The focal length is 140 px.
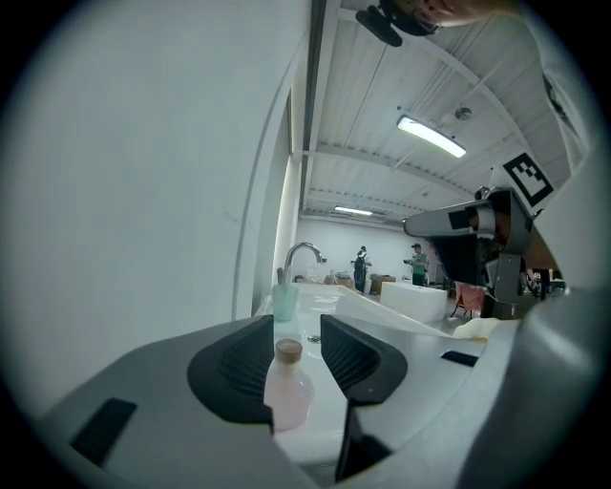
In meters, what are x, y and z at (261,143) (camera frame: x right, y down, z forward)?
(-0.080, -0.182, 0.223)

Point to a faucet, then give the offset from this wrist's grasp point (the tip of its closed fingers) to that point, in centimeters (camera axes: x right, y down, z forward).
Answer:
[291,255], offset (-6.1, -1.0, 44.0)

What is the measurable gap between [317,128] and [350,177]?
66.73 inches

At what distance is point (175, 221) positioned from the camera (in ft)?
0.267

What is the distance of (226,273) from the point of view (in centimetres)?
17.1

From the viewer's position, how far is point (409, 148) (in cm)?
185.4

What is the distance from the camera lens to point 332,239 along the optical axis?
4.922 m

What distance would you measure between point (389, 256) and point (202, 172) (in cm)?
591.0

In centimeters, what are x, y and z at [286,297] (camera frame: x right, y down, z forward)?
(-5.2, 15.2, 39.4)

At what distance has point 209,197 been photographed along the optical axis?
0.120m

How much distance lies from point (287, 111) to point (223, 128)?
1765mm

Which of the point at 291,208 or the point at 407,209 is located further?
the point at 407,209

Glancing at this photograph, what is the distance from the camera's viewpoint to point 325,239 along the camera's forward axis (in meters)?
4.913

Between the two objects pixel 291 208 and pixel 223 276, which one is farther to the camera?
pixel 291 208

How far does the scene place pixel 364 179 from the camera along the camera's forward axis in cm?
305.8

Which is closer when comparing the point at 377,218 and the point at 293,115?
the point at 293,115

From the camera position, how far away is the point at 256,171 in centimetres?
22.1

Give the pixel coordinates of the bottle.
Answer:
(285, 390)

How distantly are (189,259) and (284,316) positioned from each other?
346 mm
